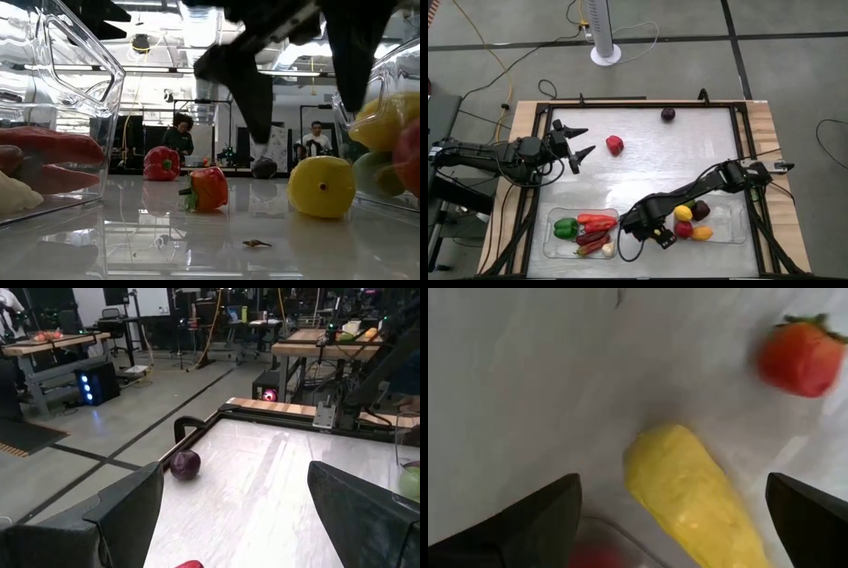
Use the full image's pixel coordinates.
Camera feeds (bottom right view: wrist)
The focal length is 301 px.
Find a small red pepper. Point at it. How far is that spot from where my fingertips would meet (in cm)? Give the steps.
Where the fingertips would meet: at (674, 489), depth ≈ 10.9 cm
Small red pepper: at (802, 356), depth ≈ 11.1 cm
Forward = object depth - fingertip depth = 11.1 - 10.9 = 0.2 cm
Right of the fingertips ≈ 4.8 cm
Down from the fingertips ≈ -4.9 cm
Straight-line distance = √(forward² + right² + down²) = √(0.2² + 4.8² + (-4.9)²) = 6.9 cm
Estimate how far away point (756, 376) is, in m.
0.140
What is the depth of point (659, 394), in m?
0.152
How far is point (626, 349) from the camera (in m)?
0.149
